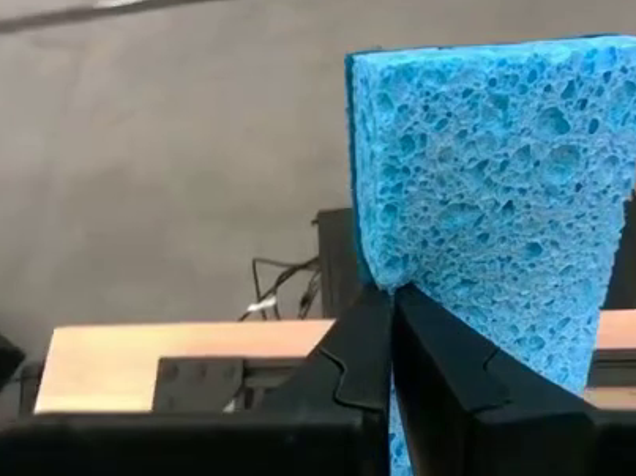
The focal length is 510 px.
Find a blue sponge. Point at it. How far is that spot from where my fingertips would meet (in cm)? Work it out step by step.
Where the fingertips would meet: pixel (394, 309), depth ~ 11.0 cm
Blue sponge: pixel (499, 128), depth ~ 9.8 cm
Ahead = object depth - fingertip depth = 9.8 - 11.0 = -1.2 cm
Right of the fingertips ~ 1.9 cm
Down from the fingertips ~ -3.7 cm
Straight-line distance = sqrt(ahead**2 + right**2 + down**2) = sqrt((-1.2)**2 + 1.9**2 + (-3.7)**2) = 4.3 cm
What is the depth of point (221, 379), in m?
0.333
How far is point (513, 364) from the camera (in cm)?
6.9
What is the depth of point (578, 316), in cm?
12.0
